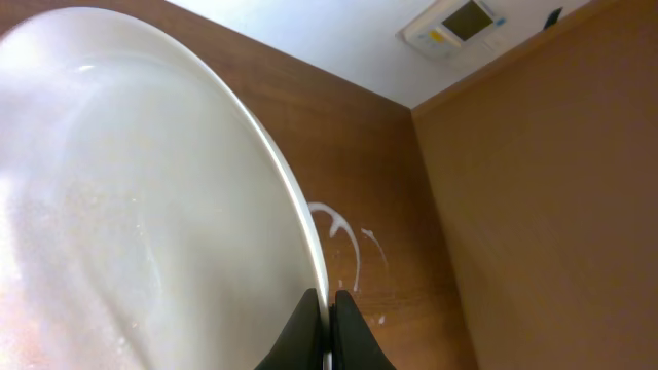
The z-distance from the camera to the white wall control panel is fifty-six centimetres.
